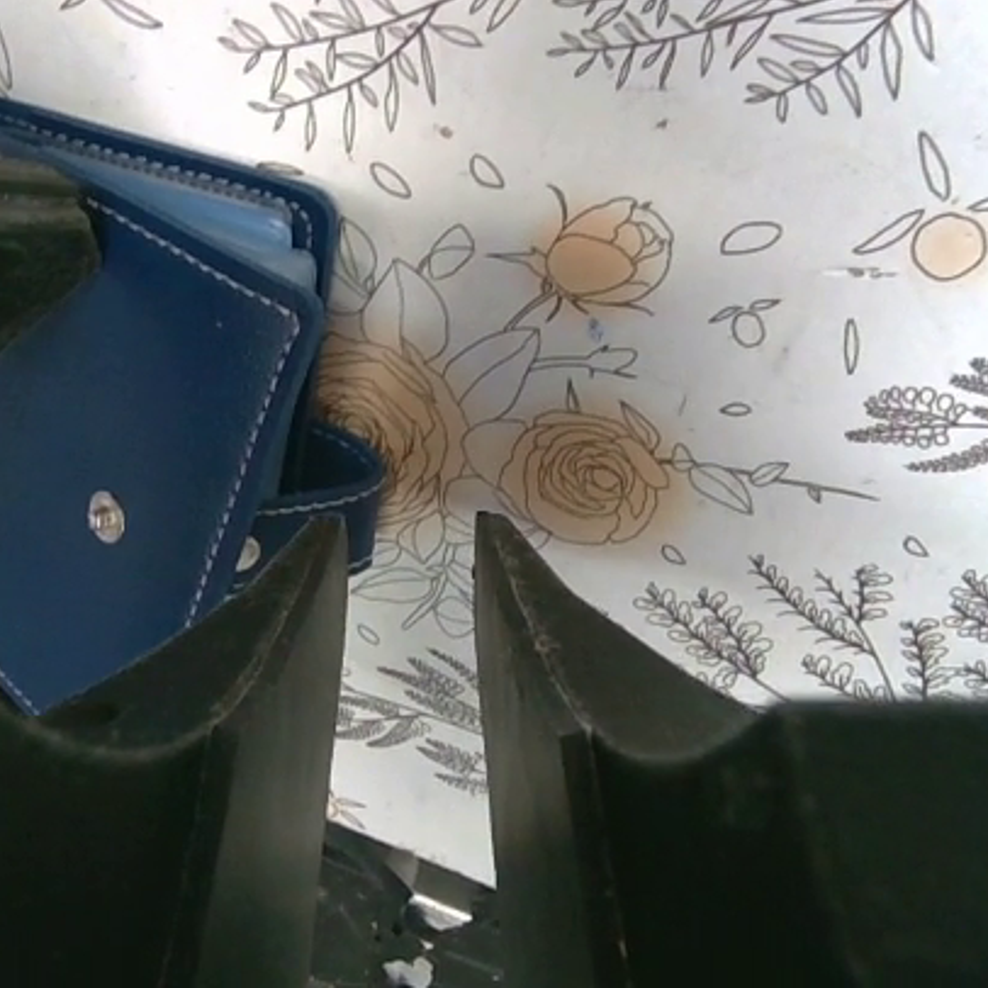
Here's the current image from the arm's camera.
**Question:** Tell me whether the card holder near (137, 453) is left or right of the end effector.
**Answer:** Left.

